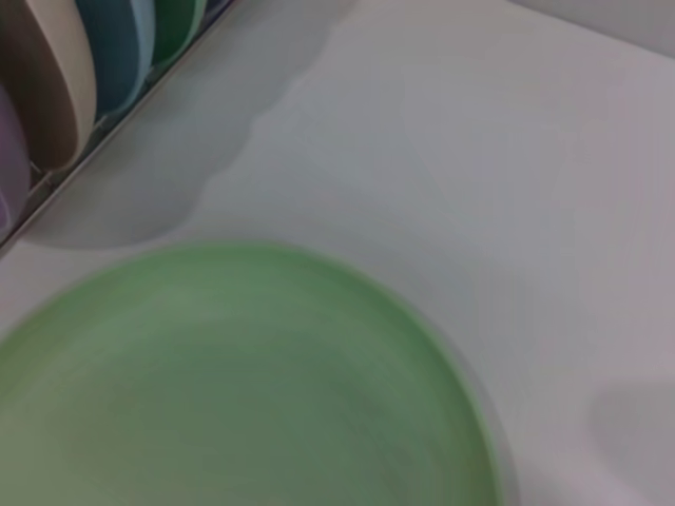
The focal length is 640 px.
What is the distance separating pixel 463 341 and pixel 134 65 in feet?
0.58

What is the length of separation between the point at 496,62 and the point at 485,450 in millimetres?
213

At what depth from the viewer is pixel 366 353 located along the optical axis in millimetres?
267

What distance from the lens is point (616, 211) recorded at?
1.012 feet

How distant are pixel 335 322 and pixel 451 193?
9.2 centimetres

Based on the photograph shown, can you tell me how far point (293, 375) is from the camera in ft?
0.87

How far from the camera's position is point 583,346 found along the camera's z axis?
0.28 m

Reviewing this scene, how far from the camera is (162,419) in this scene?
0.26 metres

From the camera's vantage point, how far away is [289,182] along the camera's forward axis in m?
0.32

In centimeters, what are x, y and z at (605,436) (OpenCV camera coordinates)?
(10.4, 7.3, 25.8)

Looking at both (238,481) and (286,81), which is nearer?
(238,481)

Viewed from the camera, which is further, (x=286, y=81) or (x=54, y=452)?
(x=286, y=81)

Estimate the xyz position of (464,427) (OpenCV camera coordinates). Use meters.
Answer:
(0.047, 0.068, 0.253)

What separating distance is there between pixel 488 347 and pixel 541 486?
2.29 inches

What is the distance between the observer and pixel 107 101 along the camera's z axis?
0.28 meters

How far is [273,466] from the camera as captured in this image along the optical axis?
248mm

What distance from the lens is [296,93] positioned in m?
0.35

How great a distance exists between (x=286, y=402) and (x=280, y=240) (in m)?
0.08

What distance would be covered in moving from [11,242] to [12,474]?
4.43 inches

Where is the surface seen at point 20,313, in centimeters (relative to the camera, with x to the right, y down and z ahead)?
(-14.5, 2.6, 28.9)
